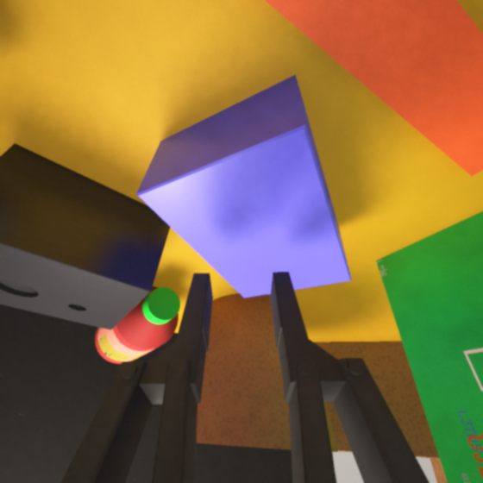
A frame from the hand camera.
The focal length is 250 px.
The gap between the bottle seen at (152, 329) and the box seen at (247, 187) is 8 centimeters.
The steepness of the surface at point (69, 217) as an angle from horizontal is 90°.
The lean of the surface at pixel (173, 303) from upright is 0°.
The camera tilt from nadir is 52°.
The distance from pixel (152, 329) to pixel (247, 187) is 18 centimeters.
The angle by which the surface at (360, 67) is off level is 0°.
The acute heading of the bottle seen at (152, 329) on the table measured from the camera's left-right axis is 54°.
